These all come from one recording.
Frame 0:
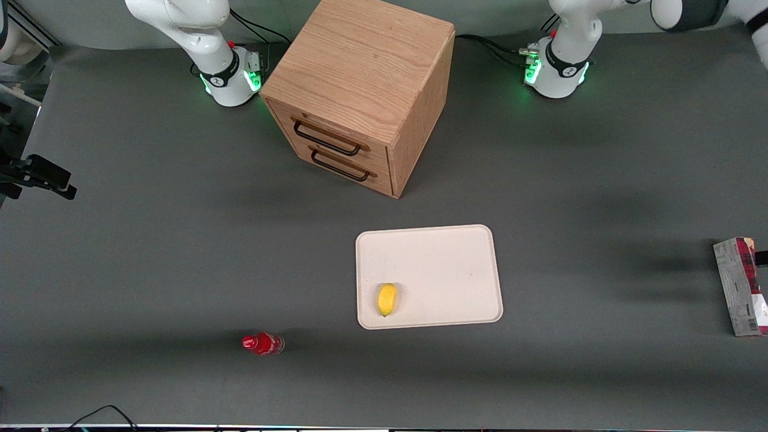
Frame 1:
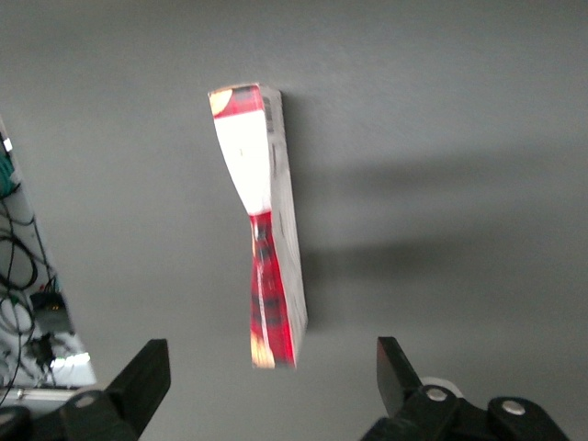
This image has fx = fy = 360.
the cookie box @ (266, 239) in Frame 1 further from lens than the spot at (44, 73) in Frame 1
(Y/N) N
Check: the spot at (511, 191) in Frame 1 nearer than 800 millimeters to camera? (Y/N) Y
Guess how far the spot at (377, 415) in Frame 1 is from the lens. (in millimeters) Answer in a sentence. Seen from the camera, the spot at (377, 415) in Frame 1 lies at a depth of 413 millimeters.
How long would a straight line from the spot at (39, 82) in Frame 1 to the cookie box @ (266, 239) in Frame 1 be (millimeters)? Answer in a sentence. The real-world distance between the spot at (39, 82) in Frame 1 and the cookie box @ (266, 239) in Frame 1 is approximately 323 millimeters.
